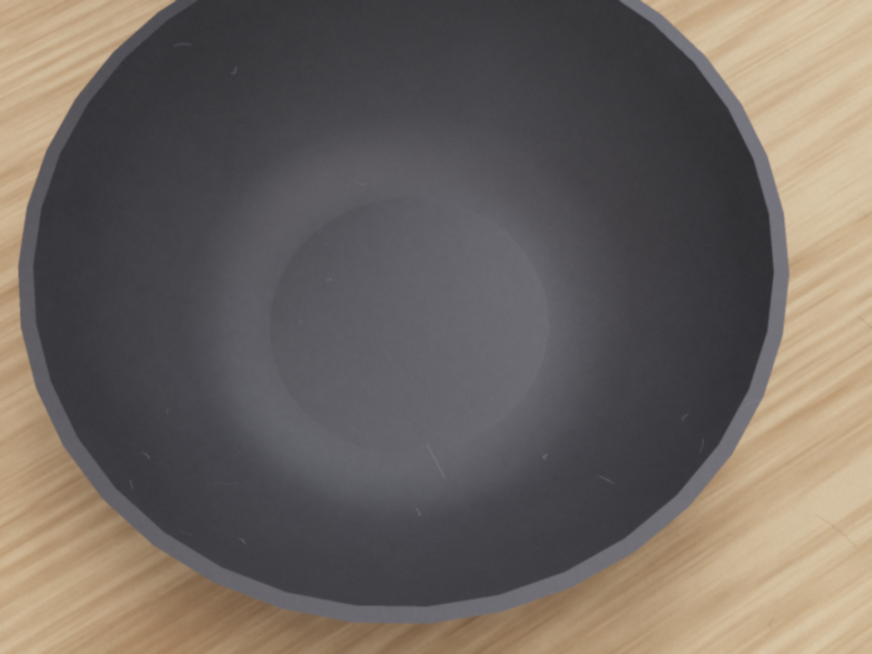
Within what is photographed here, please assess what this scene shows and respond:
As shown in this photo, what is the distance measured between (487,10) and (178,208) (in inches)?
3.22

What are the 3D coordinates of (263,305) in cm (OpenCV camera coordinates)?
(-3.9, -0.5, 31.8)

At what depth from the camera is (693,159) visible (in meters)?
0.301

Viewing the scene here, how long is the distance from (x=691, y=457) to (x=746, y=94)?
11.3 cm

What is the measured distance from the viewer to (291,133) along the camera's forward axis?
1.070ft

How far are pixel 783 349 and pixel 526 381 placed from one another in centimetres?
5.9

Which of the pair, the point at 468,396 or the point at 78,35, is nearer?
the point at 468,396

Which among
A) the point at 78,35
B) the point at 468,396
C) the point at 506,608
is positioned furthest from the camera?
the point at 78,35

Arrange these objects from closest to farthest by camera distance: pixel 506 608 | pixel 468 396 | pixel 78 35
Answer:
pixel 506 608
pixel 468 396
pixel 78 35

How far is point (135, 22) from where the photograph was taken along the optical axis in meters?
0.354

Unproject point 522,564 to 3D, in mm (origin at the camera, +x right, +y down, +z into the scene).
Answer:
(16, 45, 269)

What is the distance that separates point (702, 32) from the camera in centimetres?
35.0

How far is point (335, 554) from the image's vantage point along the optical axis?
28.0 cm

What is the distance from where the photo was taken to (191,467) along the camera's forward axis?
0.944ft

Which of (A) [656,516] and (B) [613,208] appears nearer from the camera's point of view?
(A) [656,516]

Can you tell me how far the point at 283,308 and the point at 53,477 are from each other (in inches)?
2.45

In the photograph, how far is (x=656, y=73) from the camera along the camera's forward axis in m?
0.304

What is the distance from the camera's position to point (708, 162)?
29.8 centimetres

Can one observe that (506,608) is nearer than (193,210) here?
Yes

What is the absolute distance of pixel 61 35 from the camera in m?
0.353

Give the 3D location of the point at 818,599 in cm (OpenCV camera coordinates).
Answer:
(8.0, 5.7, 29.5)

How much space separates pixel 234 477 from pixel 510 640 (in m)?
0.066

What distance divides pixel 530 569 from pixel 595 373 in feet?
0.191
